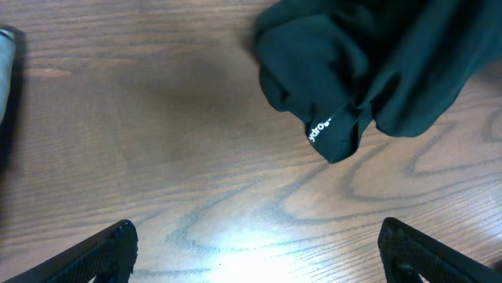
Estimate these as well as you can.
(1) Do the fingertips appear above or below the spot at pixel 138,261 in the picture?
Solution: Above
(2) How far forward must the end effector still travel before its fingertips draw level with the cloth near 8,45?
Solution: 20.8 centimeters
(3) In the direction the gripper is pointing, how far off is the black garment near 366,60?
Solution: 26.9 centimeters
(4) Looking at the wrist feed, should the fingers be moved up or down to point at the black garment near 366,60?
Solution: Up
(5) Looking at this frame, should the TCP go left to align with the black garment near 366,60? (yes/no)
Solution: No
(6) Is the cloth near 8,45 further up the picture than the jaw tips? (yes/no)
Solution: Yes
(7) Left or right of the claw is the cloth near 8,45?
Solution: Left
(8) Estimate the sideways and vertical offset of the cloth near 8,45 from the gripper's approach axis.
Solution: Left 25.4 centimeters, up 4.6 centimeters
